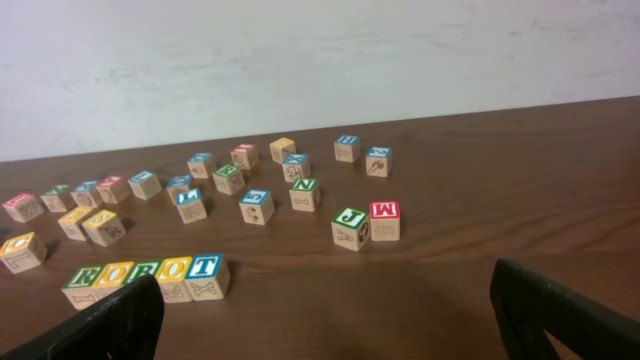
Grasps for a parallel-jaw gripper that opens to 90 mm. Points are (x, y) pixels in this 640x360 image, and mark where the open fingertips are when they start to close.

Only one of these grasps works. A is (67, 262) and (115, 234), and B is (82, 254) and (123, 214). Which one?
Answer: B

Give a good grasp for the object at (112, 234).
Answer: [[89, 246], [126, 221]]

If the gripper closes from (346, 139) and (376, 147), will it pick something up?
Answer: No

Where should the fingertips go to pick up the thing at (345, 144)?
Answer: [[329, 155], [366, 151]]

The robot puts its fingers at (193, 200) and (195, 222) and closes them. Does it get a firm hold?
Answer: Yes

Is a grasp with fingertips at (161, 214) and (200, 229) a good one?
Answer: No

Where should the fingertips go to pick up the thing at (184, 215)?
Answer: [[173, 217], [214, 204]]

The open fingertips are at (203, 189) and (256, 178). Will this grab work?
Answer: Yes

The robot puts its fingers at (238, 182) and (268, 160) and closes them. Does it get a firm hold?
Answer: No

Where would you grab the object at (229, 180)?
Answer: [[210, 190], [249, 178]]

